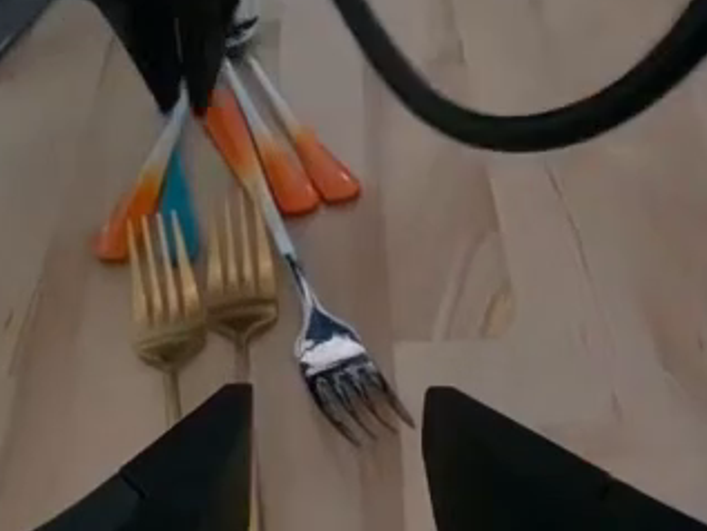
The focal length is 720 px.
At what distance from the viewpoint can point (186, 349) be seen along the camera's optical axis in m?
0.26

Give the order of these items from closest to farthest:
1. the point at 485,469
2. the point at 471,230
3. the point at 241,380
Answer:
the point at 485,469, the point at 241,380, the point at 471,230

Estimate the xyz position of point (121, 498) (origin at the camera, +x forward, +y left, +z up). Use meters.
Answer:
(0.066, 0.022, -0.022)

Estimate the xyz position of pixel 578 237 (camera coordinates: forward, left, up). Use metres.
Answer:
(0.298, -0.088, 0.011)

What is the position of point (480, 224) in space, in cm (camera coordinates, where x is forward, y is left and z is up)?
(30.2, -5.1, 1.6)

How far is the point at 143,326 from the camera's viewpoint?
26.7 centimetres

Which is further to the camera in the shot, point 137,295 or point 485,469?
point 137,295

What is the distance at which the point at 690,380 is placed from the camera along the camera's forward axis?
0.844 feet

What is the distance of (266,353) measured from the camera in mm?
262

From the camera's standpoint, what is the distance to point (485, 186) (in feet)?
1.03

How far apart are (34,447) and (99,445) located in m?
0.02

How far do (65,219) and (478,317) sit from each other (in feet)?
0.58

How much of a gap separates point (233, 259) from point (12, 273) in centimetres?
9.2

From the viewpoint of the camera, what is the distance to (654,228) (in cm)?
30.0

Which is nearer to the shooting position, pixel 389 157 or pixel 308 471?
pixel 308 471

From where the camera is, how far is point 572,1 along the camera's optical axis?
39.9 cm

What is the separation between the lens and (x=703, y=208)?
0.31m

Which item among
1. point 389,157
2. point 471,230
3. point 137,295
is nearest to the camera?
point 137,295

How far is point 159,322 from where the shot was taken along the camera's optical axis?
0.881 ft

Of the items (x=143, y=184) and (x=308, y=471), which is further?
(x=143, y=184)

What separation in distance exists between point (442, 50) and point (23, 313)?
237 mm

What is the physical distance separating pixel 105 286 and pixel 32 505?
0.09 meters

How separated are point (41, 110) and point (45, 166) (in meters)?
0.04
